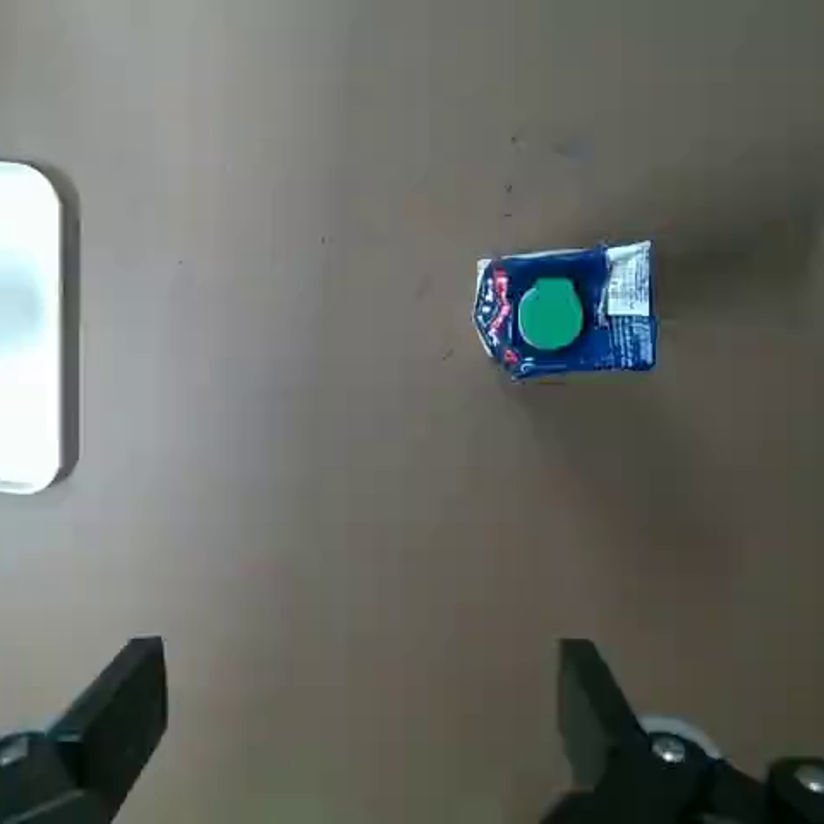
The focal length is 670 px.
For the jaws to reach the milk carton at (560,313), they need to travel 3.4 inches to the right, 3.3 inches up and 7.5 inches forward.
